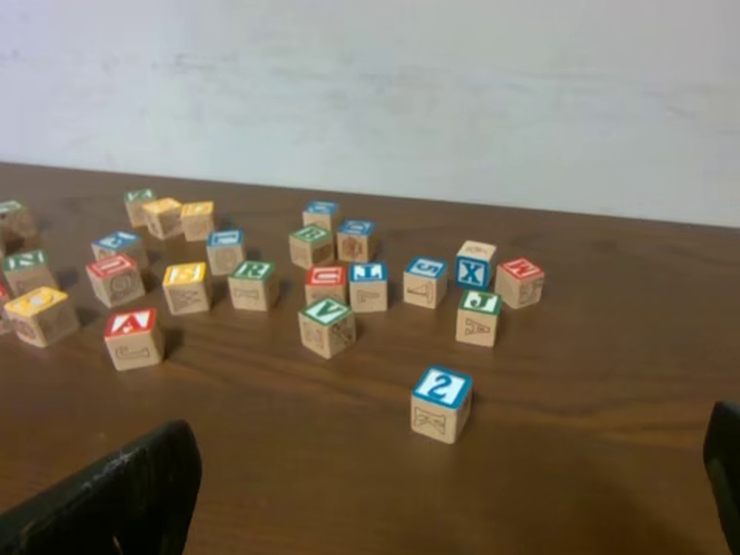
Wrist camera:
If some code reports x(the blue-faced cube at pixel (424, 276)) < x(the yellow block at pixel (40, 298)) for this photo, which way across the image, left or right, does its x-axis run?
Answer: left
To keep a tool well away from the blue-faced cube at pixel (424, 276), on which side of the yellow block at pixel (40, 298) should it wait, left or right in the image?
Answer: left
